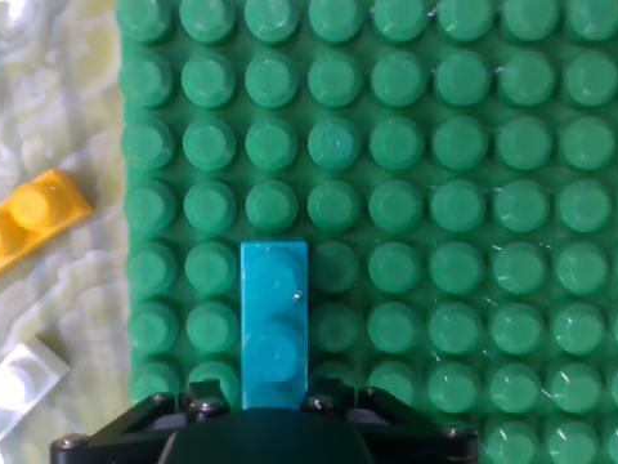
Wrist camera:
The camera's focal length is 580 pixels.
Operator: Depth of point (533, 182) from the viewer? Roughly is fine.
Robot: About 0.30 m from the camera.
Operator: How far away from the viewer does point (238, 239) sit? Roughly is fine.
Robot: I'd say 0.30 m.
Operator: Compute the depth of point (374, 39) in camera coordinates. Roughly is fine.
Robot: Point (374, 39) sits about 0.29 m away.
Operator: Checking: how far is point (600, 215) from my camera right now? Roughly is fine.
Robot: Its depth is about 0.30 m.
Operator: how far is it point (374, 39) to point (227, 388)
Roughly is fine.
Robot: Looks like 0.19 m.
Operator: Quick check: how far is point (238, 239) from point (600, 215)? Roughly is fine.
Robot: Close to 0.18 m.
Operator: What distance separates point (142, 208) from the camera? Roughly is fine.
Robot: 0.29 m.
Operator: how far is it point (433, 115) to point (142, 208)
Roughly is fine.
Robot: Approximately 0.16 m.
